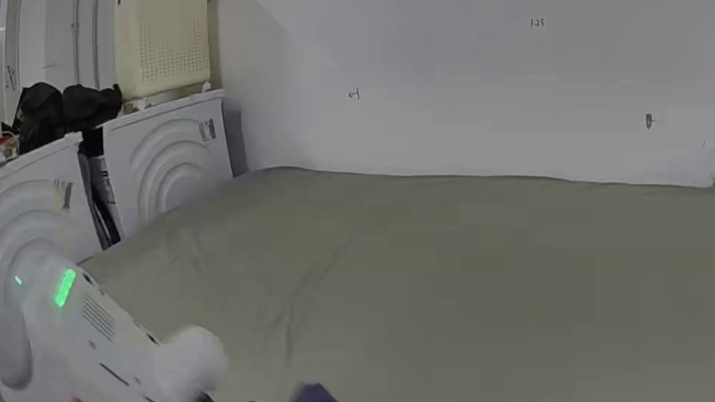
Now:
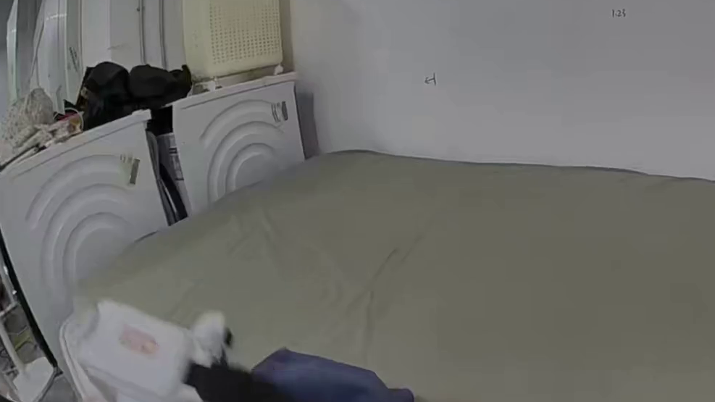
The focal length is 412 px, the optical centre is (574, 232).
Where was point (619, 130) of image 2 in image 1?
[540, 139]
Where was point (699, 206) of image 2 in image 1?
[618, 210]
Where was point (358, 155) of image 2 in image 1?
[286, 172]
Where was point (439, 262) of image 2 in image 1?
[357, 278]
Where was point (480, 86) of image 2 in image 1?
[403, 99]
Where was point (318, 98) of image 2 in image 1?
[245, 115]
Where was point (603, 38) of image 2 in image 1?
[523, 47]
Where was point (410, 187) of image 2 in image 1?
[333, 204]
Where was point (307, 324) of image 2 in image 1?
[232, 345]
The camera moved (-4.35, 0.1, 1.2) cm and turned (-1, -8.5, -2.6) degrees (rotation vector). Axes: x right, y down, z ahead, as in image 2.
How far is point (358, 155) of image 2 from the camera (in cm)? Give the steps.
In image 1: (286, 172)
Lens distortion: too large to triangulate
Depth ≈ 136.4 cm
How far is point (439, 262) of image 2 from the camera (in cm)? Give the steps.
In image 1: (357, 278)
Lens distortion: too large to triangulate
Depth ≈ 66.3 cm
